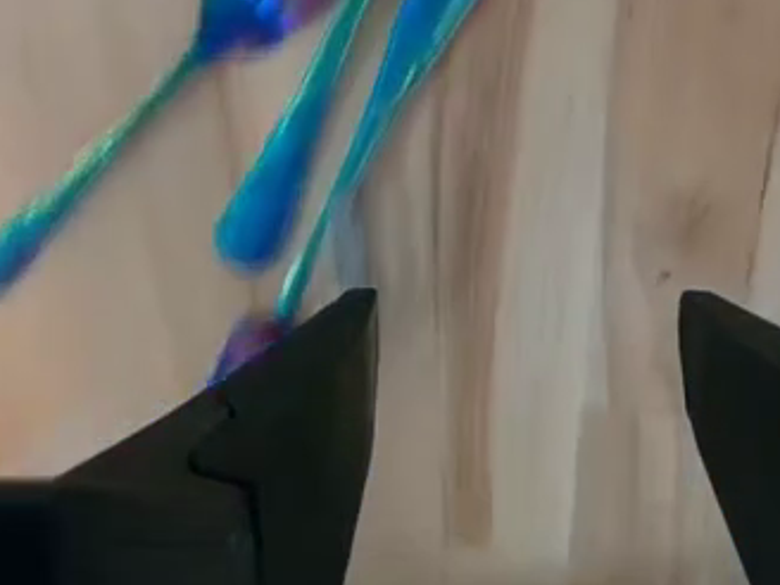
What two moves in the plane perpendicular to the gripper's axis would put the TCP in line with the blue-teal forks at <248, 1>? 63 millimeters left, 34 millimeters up
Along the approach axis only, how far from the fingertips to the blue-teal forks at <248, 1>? 97 millimeters
